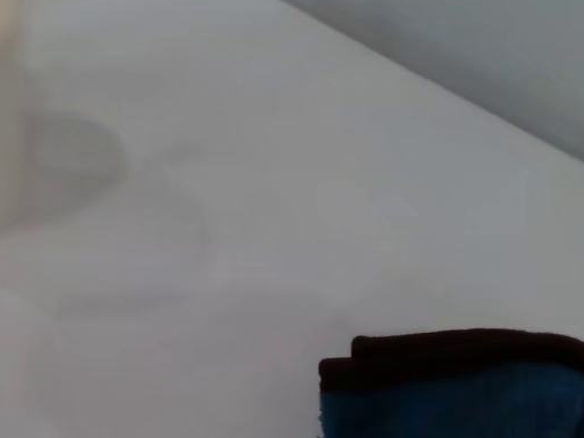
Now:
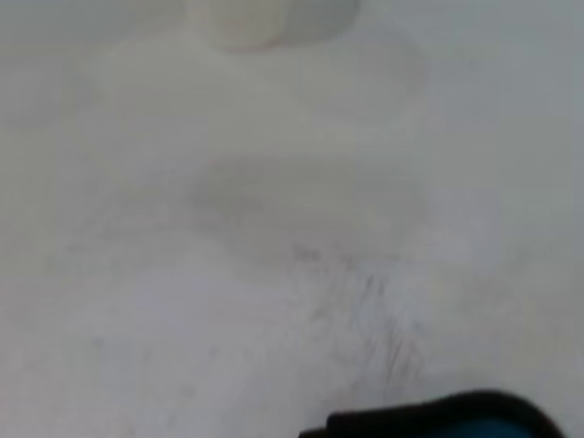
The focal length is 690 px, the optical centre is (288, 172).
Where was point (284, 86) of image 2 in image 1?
[25, 280]
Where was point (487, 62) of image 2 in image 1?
[304, 197]
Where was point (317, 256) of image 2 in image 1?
out of view
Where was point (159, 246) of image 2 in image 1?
out of view
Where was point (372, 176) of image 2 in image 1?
[165, 399]
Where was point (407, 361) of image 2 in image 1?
out of view
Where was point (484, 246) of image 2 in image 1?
out of view
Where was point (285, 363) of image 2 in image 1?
out of view
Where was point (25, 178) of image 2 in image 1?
out of view
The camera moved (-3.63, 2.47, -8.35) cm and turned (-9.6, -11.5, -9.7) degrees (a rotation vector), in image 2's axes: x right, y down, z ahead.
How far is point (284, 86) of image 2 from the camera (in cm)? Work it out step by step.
In image 1: (25, 280)
Lens distortion: small
Corrected for the turn = (25, 280) rotated by (9.6, 11.5, 9.7) degrees = (171, 129)
Parallax in x = 171 - 284 = -113 px
Pixels from centre = 171 - 288 = -117 px
Depth = (focal length · move right - pixels from centre · move ahead) / parallax = (690 · (-3.63) - (-117) · (-8.35)) / (-113) = (-2504.7 - 976.95) / (-113) = -3481.65 / (-113) = 30.8 cm
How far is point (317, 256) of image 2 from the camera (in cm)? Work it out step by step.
In image 1: out of view, so can't triangulate
Estimated depth ≈ 26.5 cm
